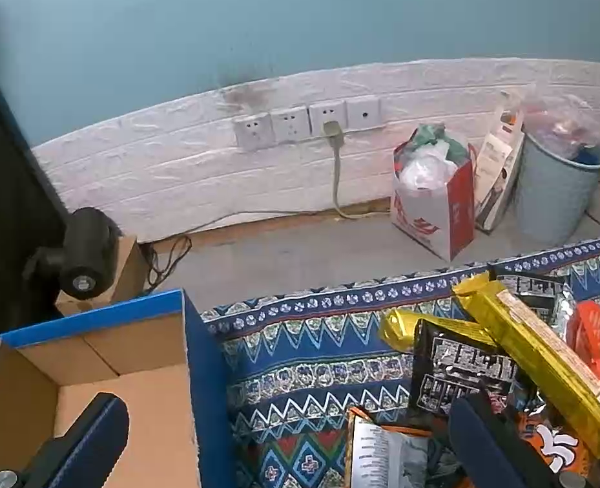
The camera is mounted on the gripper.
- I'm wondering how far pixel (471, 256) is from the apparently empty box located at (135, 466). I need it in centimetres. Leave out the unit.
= 86.7
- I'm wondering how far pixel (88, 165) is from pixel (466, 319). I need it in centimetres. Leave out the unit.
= 88.7
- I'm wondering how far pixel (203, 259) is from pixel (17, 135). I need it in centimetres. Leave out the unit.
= 59.5
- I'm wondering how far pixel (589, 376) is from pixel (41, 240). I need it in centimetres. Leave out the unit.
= 103.7
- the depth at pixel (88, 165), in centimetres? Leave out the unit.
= 86.6
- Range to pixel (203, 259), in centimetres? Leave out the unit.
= 103.5
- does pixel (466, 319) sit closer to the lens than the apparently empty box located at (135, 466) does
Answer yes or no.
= no
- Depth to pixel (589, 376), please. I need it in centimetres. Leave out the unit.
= 24.4
